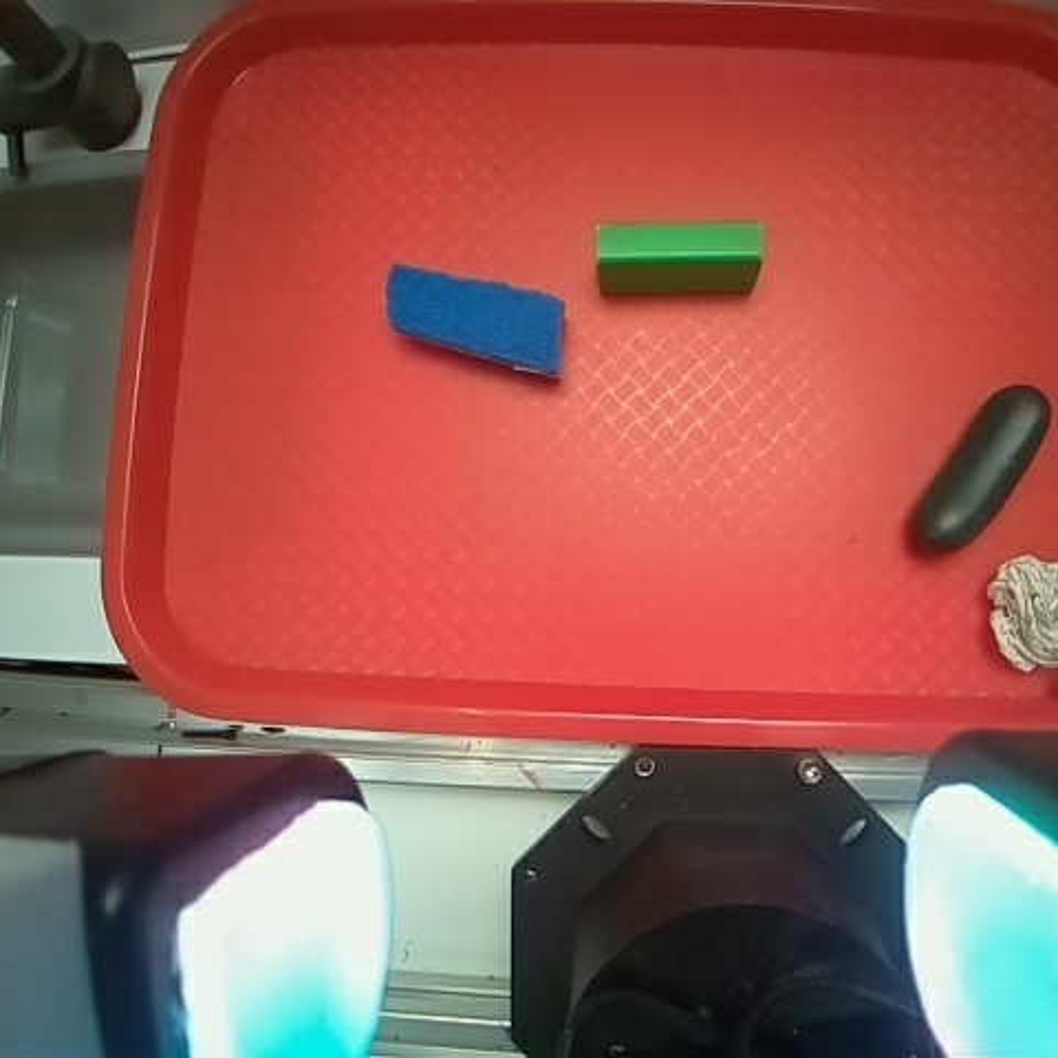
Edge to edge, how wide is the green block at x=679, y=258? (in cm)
2.6

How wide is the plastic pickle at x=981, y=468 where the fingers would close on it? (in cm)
2.6

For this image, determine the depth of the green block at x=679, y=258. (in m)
0.265

